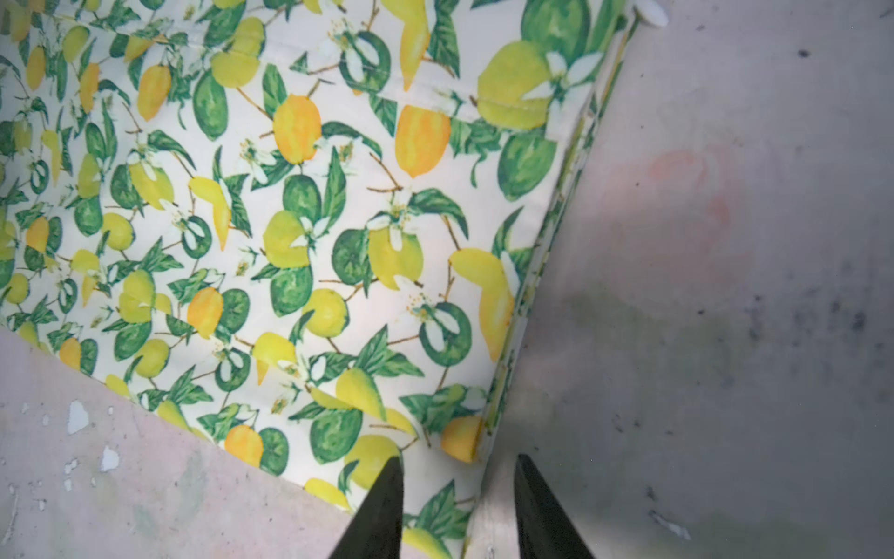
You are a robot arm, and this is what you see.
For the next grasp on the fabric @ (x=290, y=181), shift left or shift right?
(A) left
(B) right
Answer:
A
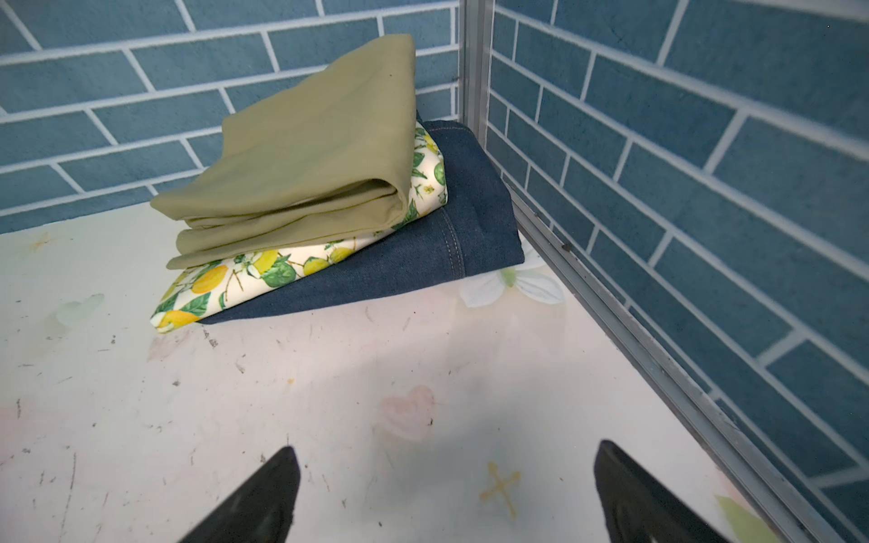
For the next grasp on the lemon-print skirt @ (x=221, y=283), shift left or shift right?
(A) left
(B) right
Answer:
A
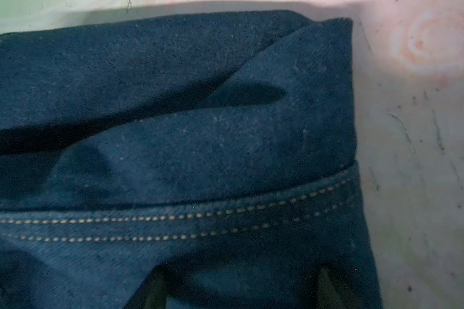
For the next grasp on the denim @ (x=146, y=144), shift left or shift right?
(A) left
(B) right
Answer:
A
